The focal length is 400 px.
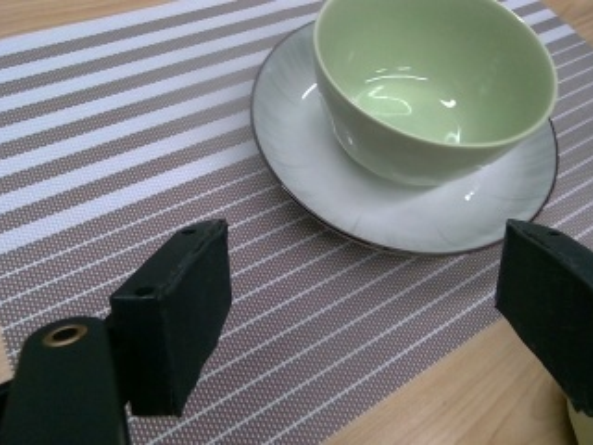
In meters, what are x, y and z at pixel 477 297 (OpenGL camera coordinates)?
(0.109, -0.045, -0.234)

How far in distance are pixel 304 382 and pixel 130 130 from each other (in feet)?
0.606

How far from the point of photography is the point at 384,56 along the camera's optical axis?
0.870ft

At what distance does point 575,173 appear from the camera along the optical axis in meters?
0.268

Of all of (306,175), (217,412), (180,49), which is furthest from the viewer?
(180,49)

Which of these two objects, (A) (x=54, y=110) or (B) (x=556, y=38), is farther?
(B) (x=556, y=38)

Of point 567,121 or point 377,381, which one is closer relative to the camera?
point 377,381

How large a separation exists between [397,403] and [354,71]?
202mm

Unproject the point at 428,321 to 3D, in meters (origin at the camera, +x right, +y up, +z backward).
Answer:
(0.077, -0.058, -0.229)

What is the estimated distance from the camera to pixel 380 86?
0.271 meters

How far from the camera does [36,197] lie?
21.8 centimetres

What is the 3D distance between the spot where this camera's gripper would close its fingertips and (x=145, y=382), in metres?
0.063

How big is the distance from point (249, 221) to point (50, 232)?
102 millimetres

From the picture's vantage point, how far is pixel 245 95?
1.025 feet

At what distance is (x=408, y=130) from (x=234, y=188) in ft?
0.386

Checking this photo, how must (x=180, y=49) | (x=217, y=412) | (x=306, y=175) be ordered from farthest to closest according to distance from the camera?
(x=180, y=49), (x=306, y=175), (x=217, y=412)

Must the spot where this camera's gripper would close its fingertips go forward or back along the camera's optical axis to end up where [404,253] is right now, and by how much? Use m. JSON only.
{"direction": "forward", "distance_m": 0.099}

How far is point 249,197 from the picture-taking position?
0.260m

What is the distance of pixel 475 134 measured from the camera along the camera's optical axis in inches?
9.77

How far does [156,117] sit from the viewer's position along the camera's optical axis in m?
0.272

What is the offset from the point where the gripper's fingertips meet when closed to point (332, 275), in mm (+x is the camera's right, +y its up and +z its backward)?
(4, -25, -132)

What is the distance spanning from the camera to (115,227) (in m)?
0.222

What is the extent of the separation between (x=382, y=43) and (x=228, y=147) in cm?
12.3

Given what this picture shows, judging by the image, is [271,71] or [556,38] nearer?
[271,71]

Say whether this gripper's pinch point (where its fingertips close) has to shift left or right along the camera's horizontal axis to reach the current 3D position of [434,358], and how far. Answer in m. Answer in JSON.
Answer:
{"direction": "right", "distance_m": 0.059}

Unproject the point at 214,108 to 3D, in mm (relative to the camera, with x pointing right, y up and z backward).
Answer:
(-59, 82, -294)

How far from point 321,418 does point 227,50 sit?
11.10 inches
